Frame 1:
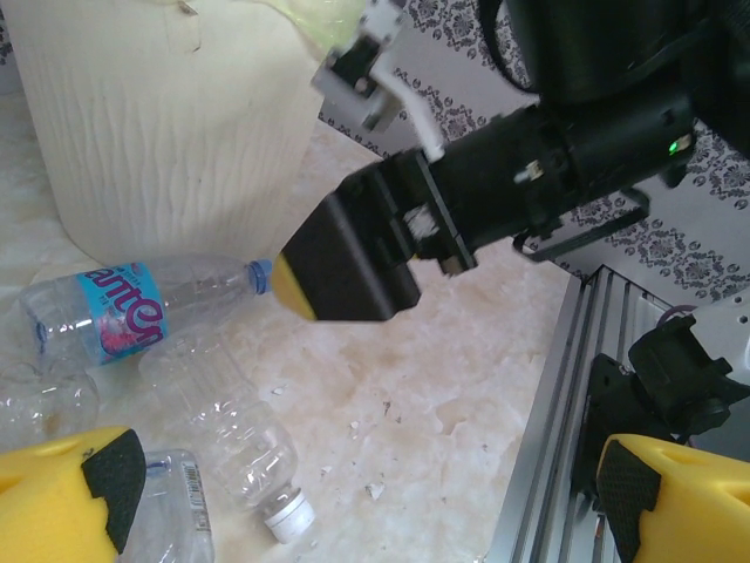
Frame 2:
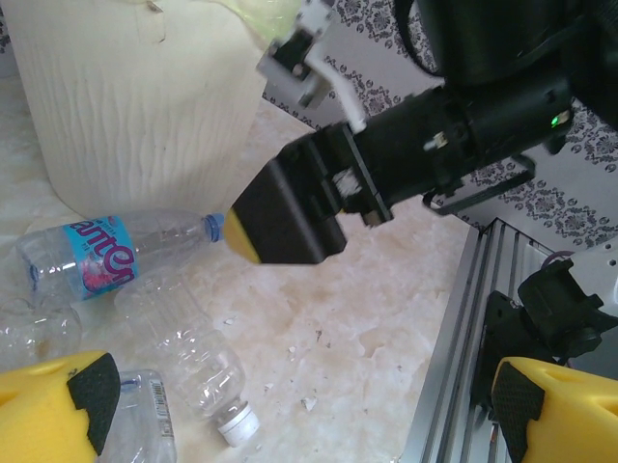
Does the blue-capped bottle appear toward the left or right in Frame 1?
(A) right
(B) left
B
